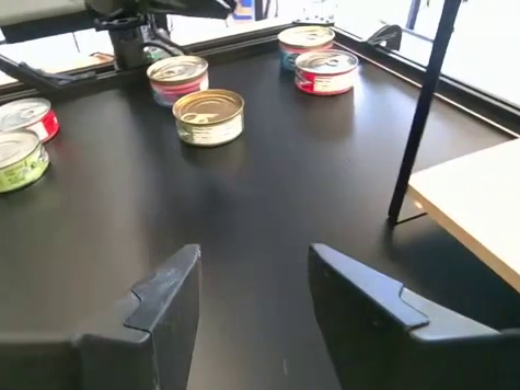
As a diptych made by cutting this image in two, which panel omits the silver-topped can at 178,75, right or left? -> right
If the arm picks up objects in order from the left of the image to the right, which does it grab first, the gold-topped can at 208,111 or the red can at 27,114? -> the red can
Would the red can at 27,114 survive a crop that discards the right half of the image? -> yes
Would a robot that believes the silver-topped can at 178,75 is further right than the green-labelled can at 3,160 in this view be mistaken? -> no
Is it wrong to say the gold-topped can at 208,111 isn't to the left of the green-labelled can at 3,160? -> no
